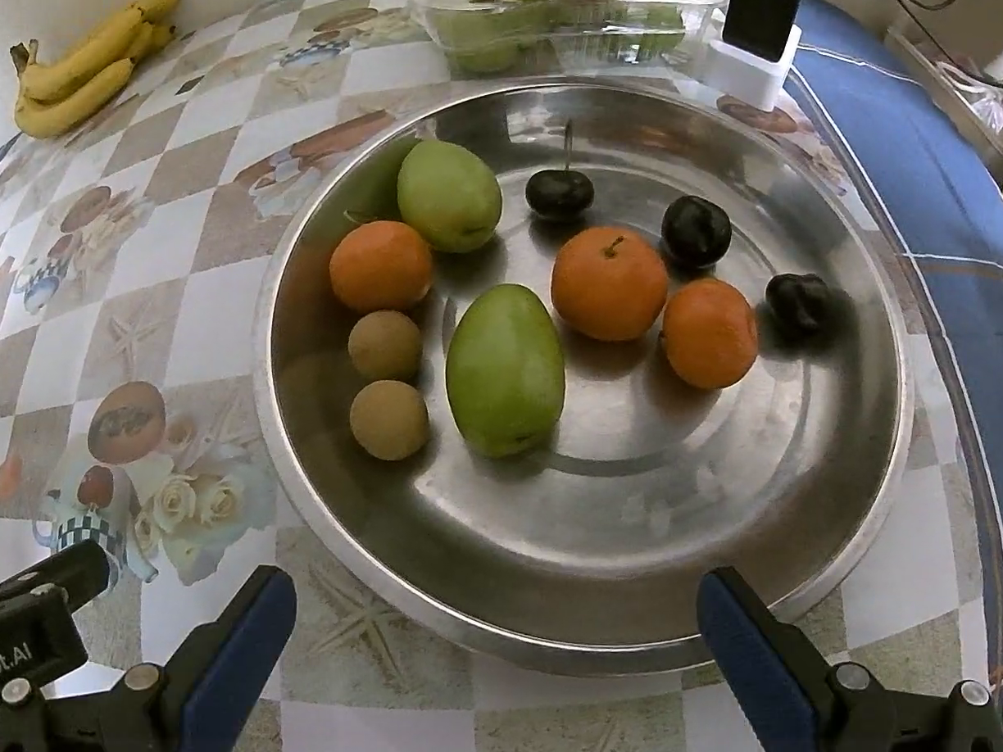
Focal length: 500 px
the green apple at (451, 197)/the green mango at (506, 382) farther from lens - The green apple
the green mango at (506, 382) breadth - 35 millimeters
